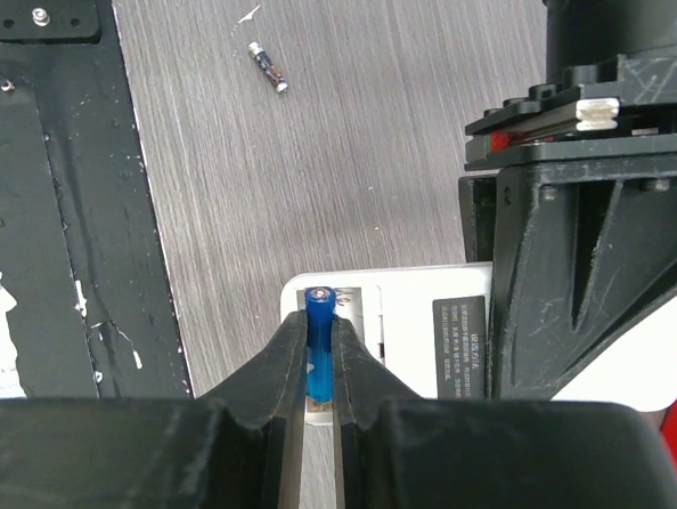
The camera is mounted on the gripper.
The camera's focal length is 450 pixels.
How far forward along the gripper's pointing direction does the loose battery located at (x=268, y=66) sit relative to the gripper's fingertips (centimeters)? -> 26.1
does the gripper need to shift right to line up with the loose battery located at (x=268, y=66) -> No.
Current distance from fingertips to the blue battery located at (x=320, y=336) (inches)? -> 0.4
